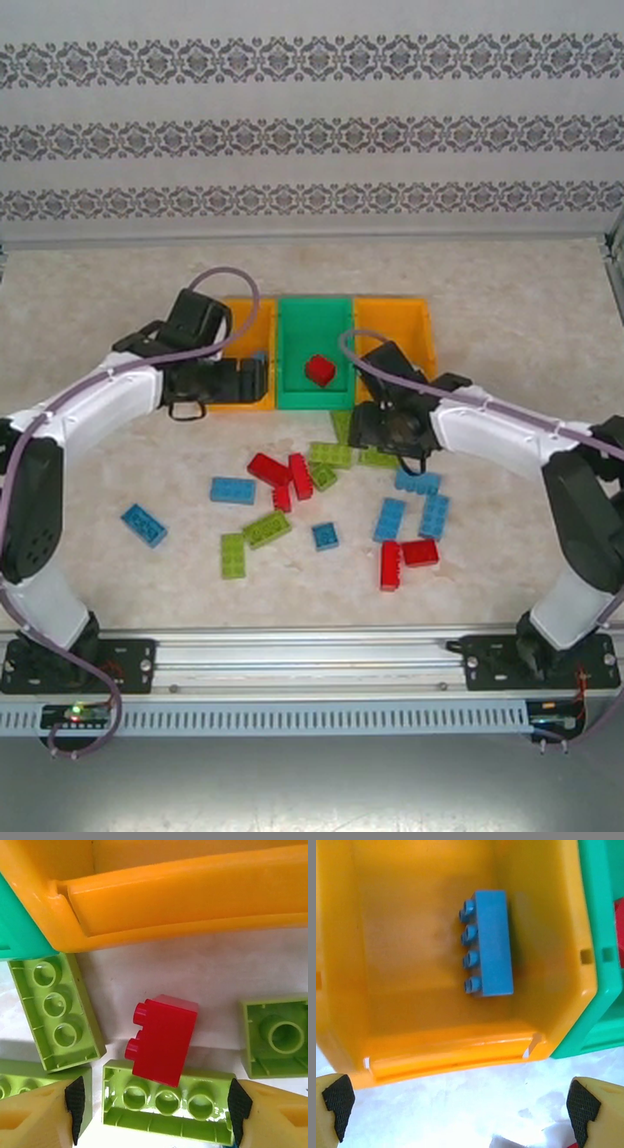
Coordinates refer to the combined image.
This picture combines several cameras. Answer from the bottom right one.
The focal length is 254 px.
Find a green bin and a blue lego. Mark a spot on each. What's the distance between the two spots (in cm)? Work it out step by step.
Green bin: pixel (606, 978), depth ~ 11.3 cm
Blue lego: pixel (488, 942), depth ~ 15.2 cm
Gap across the image ~ 5.4 cm
Depth gap = 15.2 - 11.3 = 3.9 cm
Straight-line distance = sqrt(gap across the image**2 + depth gap**2) = sqrt(5.4**2 + 3.9**2) = 6.7 cm
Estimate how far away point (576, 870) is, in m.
0.114
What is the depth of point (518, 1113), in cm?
18.7
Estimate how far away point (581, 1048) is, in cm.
15.5
